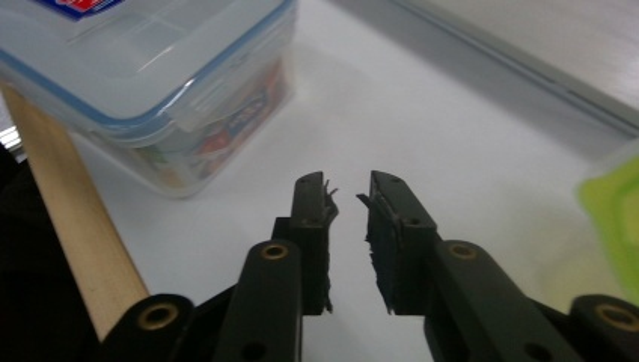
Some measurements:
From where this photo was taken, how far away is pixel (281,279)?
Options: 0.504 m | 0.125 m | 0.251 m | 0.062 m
0.062 m
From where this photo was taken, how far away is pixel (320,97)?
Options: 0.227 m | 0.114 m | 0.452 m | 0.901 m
0.227 m
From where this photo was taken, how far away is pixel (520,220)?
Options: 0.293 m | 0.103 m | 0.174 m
0.174 m
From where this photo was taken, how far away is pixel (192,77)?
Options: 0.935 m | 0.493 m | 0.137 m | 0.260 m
0.137 m
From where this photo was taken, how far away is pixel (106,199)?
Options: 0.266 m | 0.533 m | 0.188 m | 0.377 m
0.188 m
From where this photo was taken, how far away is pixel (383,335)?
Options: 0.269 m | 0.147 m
0.147 m
